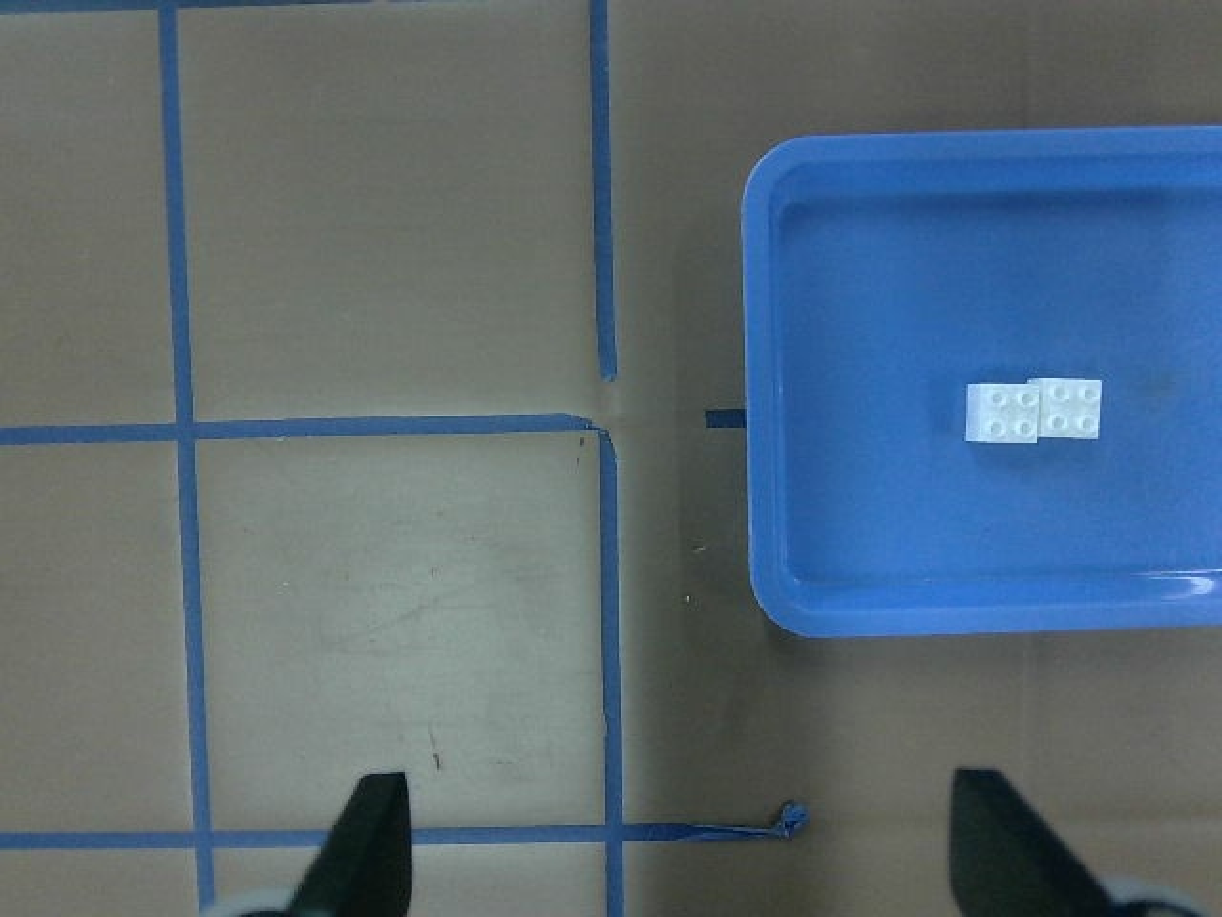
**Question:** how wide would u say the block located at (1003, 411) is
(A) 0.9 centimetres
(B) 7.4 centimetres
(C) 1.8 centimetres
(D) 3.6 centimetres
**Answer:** (D) 3.6 centimetres

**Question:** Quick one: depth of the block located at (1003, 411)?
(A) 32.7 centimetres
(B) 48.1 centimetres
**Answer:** (B) 48.1 centimetres

